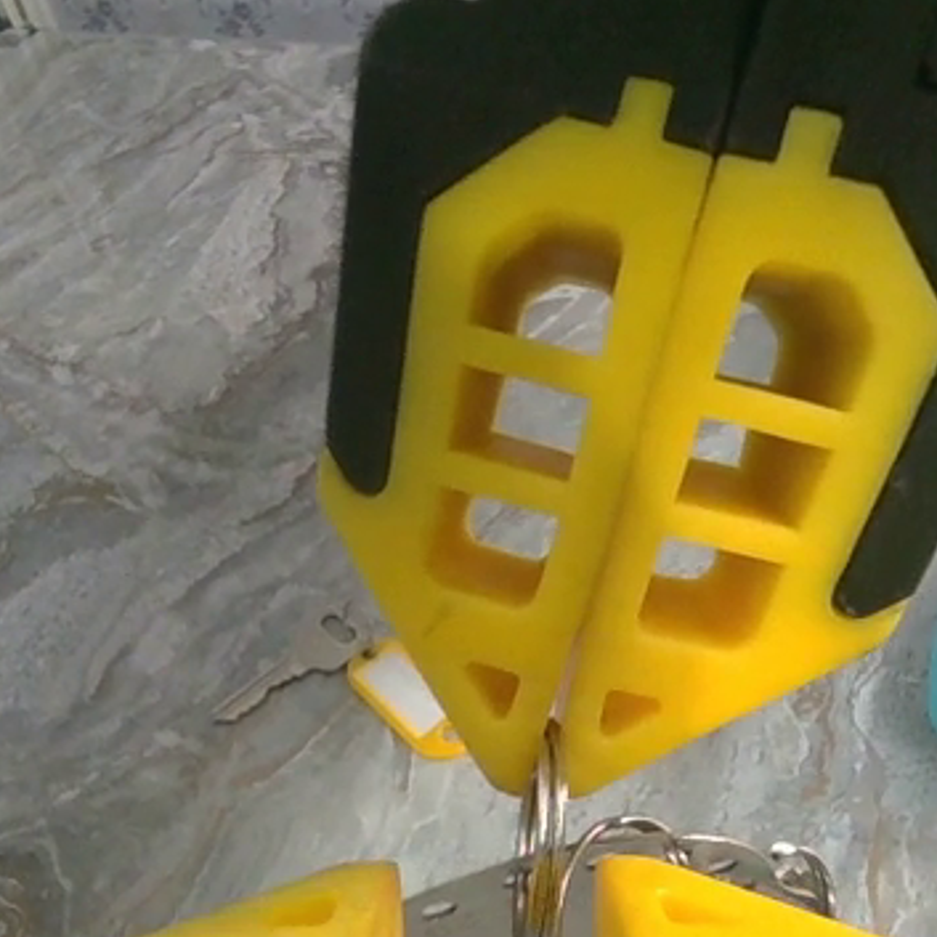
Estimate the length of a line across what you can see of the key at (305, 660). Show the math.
Actual size ≈ 4.8 cm
Opposite edges: (232, 723), (351, 621)
Size in pixels = √((351 − 232)² + (723 − 621)²) = 157 px
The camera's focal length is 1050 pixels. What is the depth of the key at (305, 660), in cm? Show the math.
Distance = focal length × actual size ÷ size in pixels = 1050 × 4.8 ÷ 157 = 32.1 cm
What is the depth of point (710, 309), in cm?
7.7
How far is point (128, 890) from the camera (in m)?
0.279
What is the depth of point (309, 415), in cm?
40.5
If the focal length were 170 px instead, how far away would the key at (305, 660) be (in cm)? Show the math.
Distance = focal length × actual size ÷ size in pixels = 170 × 4.8 ÷ 157 = 5.2 cm
